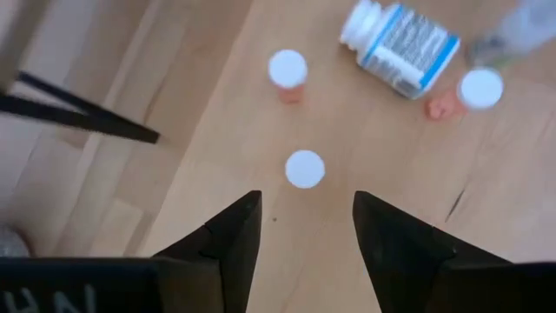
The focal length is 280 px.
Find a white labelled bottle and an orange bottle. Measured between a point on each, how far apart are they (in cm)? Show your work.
White labelled bottle: pixel (401, 37), depth ≈ 21.3 cm
Orange bottle: pixel (304, 168), depth ≈ 19.0 cm
Offset across the image ≈ 12.5 cm
Depth offset = 21.3 - 19.0 = 2.3 cm
Distance = √(offset across the image² + depth offset²) = √(12.5² + 2.3²) = 12.7 cm
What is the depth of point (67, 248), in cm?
26.0
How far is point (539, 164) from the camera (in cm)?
24.1
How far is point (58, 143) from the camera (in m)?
0.264
